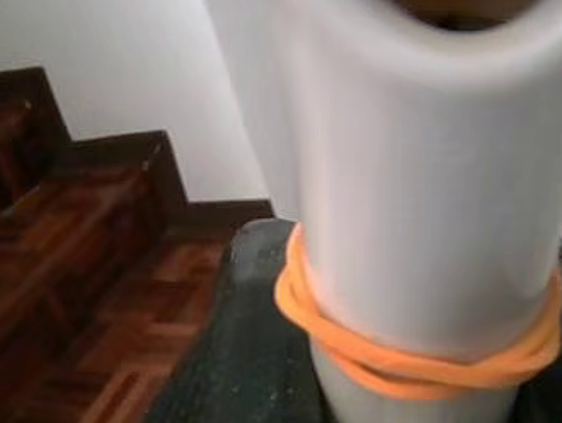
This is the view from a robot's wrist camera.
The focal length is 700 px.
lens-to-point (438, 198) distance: 63 mm
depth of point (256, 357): 67 mm
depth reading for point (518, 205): 64 mm
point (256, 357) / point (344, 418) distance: 10 mm
